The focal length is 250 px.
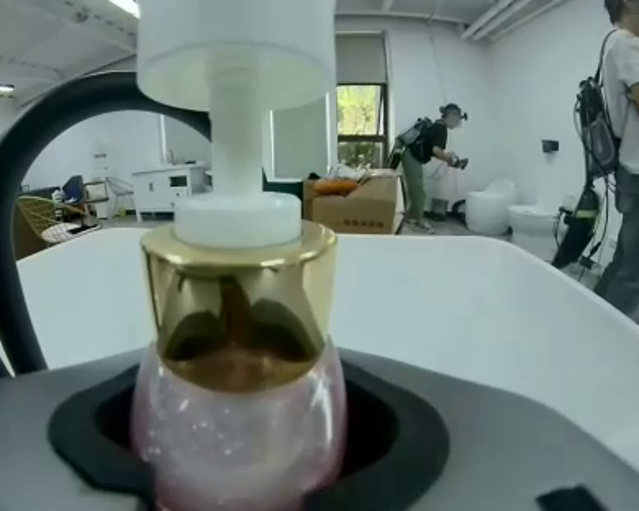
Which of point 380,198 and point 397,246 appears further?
point 380,198

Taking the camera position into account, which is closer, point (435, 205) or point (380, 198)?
point (380, 198)

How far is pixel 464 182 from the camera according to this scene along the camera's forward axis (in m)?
3.184

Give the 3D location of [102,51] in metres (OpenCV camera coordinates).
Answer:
(-3.160, -3.201, 2.079)

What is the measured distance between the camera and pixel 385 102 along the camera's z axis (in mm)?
3016

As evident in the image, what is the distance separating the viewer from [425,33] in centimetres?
252.4

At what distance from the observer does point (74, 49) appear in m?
1.720

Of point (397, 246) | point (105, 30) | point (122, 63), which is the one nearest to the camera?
point (397, 246)

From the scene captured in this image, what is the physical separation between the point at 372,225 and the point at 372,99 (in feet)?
6.590

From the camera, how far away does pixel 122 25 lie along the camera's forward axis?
1.690m

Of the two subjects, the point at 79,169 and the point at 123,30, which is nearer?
the point at 123,30

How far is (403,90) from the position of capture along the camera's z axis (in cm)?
284.4

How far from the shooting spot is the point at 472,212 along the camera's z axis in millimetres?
2733

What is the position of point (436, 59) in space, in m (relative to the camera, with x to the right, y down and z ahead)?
(1.676, -2.424, 2.656)

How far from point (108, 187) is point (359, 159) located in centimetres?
387.7

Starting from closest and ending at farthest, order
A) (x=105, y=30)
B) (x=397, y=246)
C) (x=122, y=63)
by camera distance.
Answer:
(x=397, y=246)
(x=105, y=30)
(x=122, y=63)

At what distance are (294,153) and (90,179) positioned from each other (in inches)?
144.10

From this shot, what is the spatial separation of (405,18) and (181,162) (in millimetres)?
3762

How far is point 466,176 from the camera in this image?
10.336 feet

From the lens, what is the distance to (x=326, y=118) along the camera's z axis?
3.026 metres

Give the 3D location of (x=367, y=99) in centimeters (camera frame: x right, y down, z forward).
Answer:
(74.7, -206.8, 304.4)

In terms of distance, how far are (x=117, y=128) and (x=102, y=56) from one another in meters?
1.289

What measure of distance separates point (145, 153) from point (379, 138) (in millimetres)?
3532
